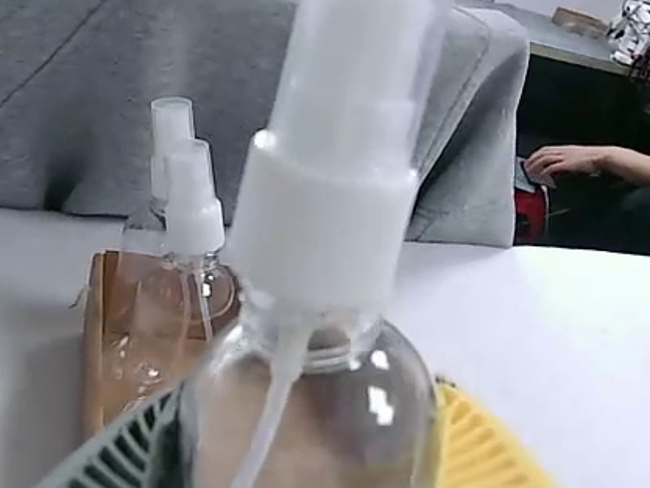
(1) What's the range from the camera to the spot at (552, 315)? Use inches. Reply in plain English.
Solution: It's roughly 21.1 inches from the lens.
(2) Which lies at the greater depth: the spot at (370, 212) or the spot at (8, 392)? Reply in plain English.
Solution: Looks like the spot at (8, 392).
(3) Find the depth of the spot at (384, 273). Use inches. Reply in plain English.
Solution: That's 3.3 inches.
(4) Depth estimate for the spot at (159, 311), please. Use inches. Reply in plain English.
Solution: 11.6 inches from the camera.
